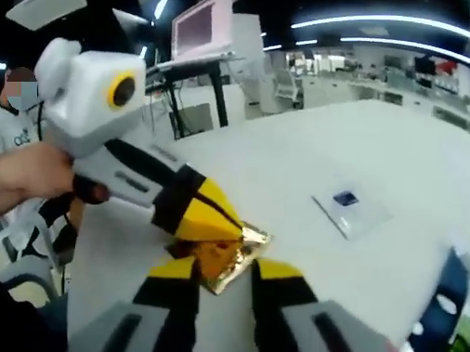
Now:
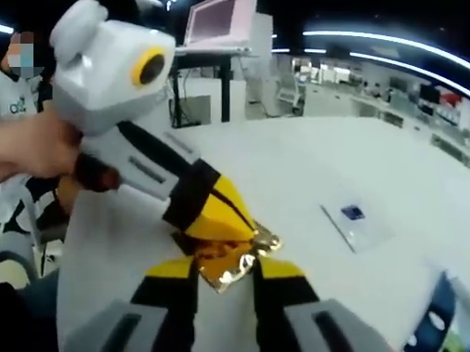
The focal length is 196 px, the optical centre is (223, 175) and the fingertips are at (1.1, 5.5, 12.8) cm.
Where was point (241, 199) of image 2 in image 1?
[226, 199]
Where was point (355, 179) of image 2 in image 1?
[349, 165]
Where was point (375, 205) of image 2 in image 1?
[371, 188]
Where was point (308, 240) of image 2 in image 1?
[299, 232]
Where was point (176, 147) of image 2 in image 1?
[161, 157]
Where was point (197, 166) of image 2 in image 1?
[184, 173]
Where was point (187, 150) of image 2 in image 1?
[171, 159]
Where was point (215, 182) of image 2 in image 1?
[200, 186]
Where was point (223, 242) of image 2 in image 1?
[213, 242]
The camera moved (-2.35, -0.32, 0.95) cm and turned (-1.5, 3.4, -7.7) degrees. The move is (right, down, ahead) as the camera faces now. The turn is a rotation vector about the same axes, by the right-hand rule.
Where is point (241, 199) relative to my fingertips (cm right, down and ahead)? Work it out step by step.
Same point in image 1: (226, 199)
Lens distortion: small
Corrected for the turn = (226, 199) rotated by (1.5, -3.4, 7.7) degrees = (212, 193)
Disparity in x = 212 - 241 = -29 px
Pixels from centre = 212 - 223 = -11 px
Depth = (focal length · move right - pixels from centre · move ahead) / disparity = (196 · (-2.35) - (-11) · 0.95) / (-29) = (-460.6 - (-10.45)) / (-29) = -450.15 / (-29) = 15.5 cm
Right of the camera = (x - centre x) · depth / focal length = (241 - 223) · 15.5 / 196 = 1.4 cm
Down from the camera = (y - centre y) · depth / focal length = (199 - 175) · 15.5 / 196 = 1.9 cm
Offset = (right, down, depth) - fingertips = (1.4, 1.9, 15.5) - (1.1, 5.5, 12.8) = (0.3, -3.6, 2.7) cm
Between the fingers? no
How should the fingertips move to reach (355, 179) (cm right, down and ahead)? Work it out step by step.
Same point in image 1: (349, 165)
Lens distortion: too large to triangulate
Depth ≈ 22.4 cm
Right of the camera ≈ 18.1 cm
Down from the camera ≈ 0.6 cm
Offset = (right, down, depth) - fingertips = (18.1, 0.6, 22.4) - (1.1, 5.5, 12.8) = (17.0, -4.9, 9.6) cm
Between the fingers? no
